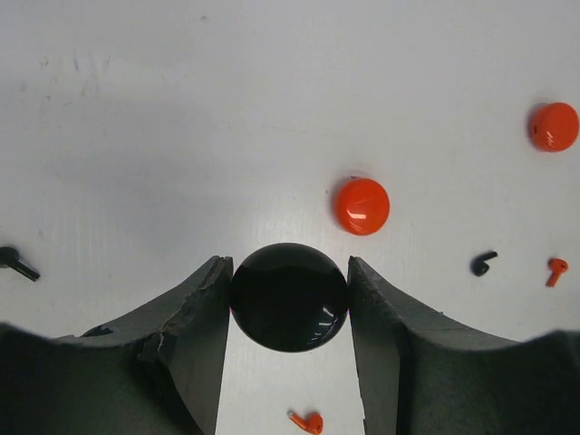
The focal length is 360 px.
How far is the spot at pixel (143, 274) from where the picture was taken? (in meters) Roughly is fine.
0.27 m

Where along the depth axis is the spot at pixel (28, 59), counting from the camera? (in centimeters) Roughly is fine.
24 cm

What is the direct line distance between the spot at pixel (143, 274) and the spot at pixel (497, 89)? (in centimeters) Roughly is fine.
37 cm

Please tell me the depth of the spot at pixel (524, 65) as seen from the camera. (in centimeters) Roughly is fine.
35 cm

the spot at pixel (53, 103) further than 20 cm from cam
Yes

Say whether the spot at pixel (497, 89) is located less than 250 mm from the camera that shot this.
No

